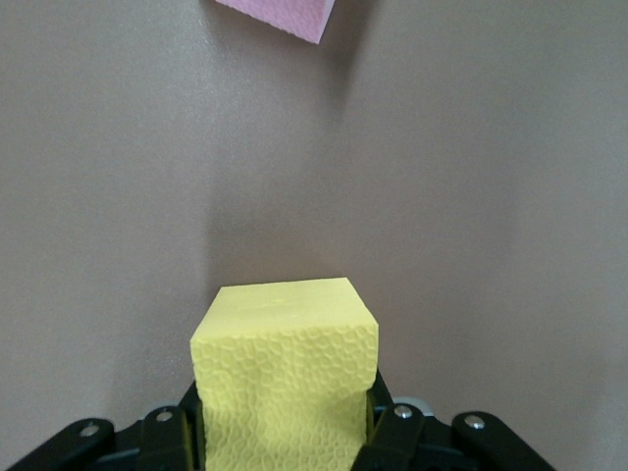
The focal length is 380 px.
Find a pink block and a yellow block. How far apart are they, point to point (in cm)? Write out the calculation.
Pink block: at (304, 19), depth ≈ 15.6 cm
Yellow block: at (285, 352), depth ≈ 11.8 cm
Difference in the image plane ≈ 12.7 cm
Depth difference = 15.6 − 11.8 = 3.8 cm
Total distance = √(difference in the image plane² + depth difference²) = √(12.7² + 3.8²) = 13.3 cm
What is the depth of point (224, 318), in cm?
13.0
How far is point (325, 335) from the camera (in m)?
0.118
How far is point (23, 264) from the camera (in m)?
0.173
